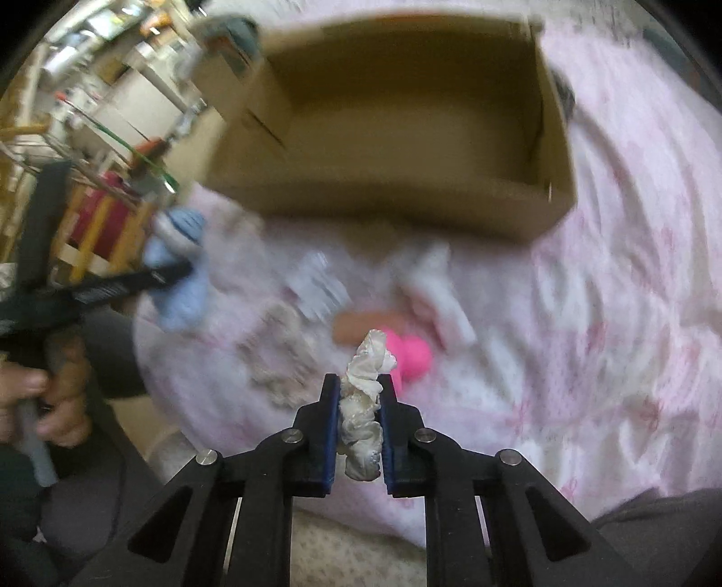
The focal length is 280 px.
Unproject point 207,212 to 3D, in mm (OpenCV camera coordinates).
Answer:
(-194, -130, 302)

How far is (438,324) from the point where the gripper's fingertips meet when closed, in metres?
0.082

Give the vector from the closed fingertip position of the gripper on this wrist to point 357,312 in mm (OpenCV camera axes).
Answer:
(-2, -37, 93)

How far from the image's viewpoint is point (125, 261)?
3.529 ft

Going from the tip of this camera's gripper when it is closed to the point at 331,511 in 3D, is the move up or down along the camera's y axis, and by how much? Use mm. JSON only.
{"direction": "down", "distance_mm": 121}

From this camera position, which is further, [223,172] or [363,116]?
[363,116]

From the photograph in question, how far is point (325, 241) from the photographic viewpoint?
0.245 m

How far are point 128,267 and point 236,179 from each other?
4.930ft

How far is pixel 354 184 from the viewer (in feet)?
0.517

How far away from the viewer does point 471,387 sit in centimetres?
17.9

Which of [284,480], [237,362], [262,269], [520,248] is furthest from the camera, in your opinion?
[262,269]

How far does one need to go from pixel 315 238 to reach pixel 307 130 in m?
0.160

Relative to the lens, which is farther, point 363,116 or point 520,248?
point 363,116

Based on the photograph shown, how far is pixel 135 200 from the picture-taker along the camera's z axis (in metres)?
1.173

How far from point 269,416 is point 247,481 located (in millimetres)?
157

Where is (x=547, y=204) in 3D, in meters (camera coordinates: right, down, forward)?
(0.104, -0.060, 0.119)

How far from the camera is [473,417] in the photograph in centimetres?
17.3

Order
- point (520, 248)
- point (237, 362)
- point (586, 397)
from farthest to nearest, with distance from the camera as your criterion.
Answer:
point (237, 362)
point (520, 248)
point (586, 397)

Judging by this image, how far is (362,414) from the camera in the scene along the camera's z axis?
9.5 centimetres

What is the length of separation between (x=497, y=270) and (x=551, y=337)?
0.219ft

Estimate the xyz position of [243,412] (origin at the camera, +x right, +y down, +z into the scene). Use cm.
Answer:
(-9.6, 8.3, 20.8)

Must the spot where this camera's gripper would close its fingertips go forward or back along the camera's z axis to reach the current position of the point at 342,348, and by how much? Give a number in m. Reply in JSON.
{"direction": "forward", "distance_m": 0.088}

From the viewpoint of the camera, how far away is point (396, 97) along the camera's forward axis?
0.250 meters

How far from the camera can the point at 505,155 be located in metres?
0.215

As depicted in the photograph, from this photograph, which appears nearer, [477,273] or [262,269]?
[477,273]

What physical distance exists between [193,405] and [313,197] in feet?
0.730

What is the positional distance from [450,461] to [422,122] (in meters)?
0.305
